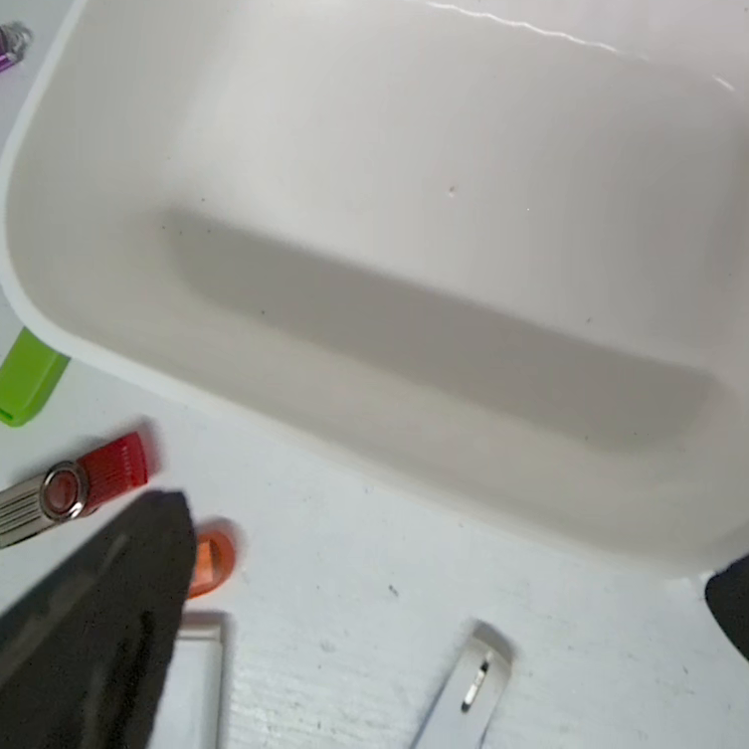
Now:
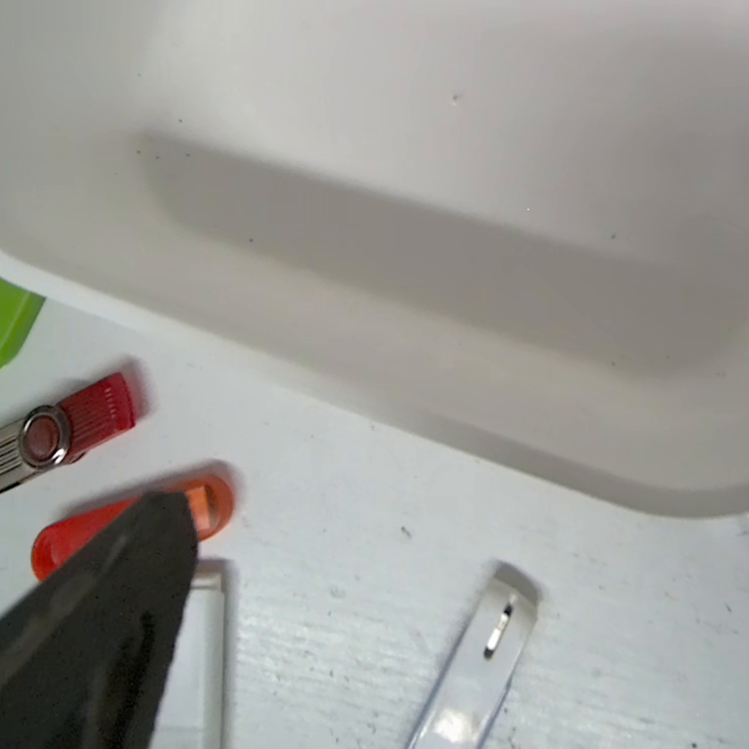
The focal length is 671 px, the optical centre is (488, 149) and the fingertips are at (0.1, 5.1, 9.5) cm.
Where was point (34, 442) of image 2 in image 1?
[53, 495]
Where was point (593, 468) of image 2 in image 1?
[565, 531]
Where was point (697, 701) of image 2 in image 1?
out of view
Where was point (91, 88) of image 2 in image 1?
[127, 166]
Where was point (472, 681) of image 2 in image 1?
[449, 734]
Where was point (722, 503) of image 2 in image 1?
[681, 563]
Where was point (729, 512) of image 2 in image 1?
[686, 574]
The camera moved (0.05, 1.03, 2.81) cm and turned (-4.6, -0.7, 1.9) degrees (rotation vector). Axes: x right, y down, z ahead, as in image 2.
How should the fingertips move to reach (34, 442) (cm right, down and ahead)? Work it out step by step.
Match in image 1: (53, 495)
Lens distortion: small
Without the rotation = (53, 495) rotated by (4.6, 0.7, -1.9) degrees = (91, 440)
Shift in x = 91 - 34 = 57 px
Pixels from centre = 91 - 488 = -397 px
Depth = (focal length · move right - pixels from centre · move ahead) / shift = (671 · 0.05 - (-397) · 2.81) / 57 = (33.55 - (-1115.57)) / 57 = 1149.12 / 57 = 20.2 cm
Right of the camera ≈ -13.7 cm
Down from the camera ≈ 8.2 cm
From the fingertips = (right, down, depth) - fingertips = (-13.7, 8.2, 20.2) - (0.1, 5.1, 9.5) = (-13.8, 3.1, 10.7) cm
Would closing now pinch that exact spot? no
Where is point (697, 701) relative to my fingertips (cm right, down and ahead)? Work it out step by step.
Match in image 1: out of view, so can't triangulate
Estimated depth ≈ 17.9 cm
Right of the camera ≈ 5.6 cm
Down from the camera ≈ 13.8 cm
From the fingertips = (right, down, depth) - fingertips = (5.6, 13.8, 17.9) - (0.1, 5.1, 9.5) = (5.5, 8.7, 8.4) cm
Would closing now pinch that exact spot? no
